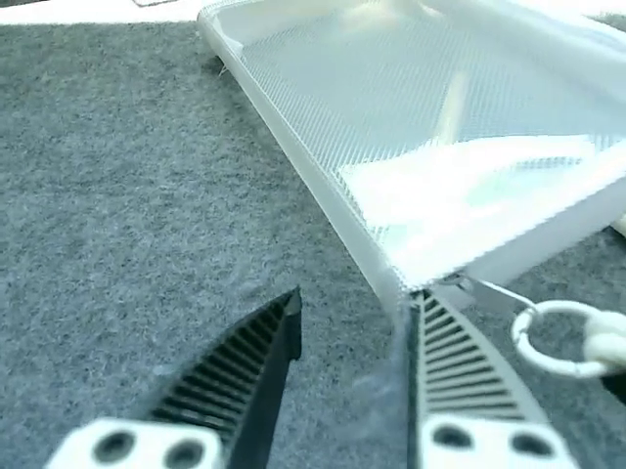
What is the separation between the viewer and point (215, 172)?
0.229m

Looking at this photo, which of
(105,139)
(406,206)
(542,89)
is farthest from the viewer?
(105,139)

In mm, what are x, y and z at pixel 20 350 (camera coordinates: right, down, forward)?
(-131, 52, 199)

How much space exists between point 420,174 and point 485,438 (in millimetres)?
146

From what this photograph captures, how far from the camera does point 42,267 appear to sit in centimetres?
21.7

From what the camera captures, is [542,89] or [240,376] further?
[542,89]

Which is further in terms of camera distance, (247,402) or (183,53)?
(183,53)

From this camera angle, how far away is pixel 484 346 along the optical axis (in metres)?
0.092

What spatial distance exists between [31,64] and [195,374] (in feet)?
0.921

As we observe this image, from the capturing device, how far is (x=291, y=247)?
8.09 inches

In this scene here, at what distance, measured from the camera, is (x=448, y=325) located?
0.099 metres

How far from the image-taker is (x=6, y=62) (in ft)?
0.945

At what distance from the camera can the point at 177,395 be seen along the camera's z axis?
89 millimetres

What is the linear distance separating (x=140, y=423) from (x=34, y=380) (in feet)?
0.485

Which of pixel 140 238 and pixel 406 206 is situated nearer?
pixel 406 206

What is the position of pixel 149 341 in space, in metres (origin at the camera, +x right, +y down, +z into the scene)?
(-0.071, 0.047, 0.194)

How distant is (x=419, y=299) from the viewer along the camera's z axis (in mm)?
112

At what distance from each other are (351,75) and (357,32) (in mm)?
37

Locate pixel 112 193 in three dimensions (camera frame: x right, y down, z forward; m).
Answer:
(-0.103, -0.021, 0.231)

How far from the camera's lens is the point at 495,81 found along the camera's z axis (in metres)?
0.227

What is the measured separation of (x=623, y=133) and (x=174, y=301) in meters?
0.210

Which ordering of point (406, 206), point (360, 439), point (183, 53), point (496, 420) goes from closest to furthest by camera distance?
point (496, 420) → point (360, 439) → point (406, 206) → point (183, 53)

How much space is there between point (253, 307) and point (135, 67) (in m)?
0.174
